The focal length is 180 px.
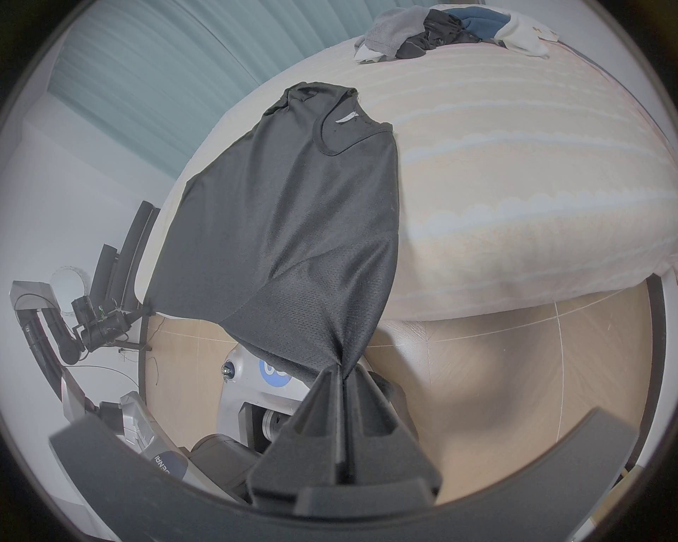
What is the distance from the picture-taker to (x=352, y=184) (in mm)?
157

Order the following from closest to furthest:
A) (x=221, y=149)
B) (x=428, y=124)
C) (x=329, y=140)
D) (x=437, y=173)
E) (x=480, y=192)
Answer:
(x=480, y=192) < (x=437, y=173) < (x=428, y=124) < (x=329, y=140) < (x=221, y=149)

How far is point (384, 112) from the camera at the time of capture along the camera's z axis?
189mm

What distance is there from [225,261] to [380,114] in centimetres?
27.9

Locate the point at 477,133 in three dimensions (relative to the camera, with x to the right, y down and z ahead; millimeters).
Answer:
(134, -132, 123)

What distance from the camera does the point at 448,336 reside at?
0.435m

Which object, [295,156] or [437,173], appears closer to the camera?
[437,173]

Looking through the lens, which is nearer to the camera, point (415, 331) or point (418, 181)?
point (418, 181)

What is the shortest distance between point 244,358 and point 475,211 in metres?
0.476

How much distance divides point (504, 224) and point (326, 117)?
0.811 feet

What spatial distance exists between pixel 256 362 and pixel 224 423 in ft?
0.807

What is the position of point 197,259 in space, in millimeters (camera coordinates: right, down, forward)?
(-227, -18, 250)

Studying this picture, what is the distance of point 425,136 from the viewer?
14.9 centimetres

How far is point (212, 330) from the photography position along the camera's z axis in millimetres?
873

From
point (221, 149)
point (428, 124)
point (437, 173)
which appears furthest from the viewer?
point (221, 149)

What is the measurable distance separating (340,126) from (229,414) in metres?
0.631

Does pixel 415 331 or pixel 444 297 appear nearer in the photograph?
pixel 444 297

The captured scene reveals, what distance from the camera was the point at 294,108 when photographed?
248 millimetres

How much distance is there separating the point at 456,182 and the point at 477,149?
0.048 m

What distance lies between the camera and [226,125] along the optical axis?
2.162 feet

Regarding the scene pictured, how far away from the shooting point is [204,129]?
4.310 feet

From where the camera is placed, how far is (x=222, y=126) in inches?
27.72

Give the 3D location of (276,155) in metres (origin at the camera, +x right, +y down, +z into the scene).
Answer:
(-0.088, -0.164, 0.227)
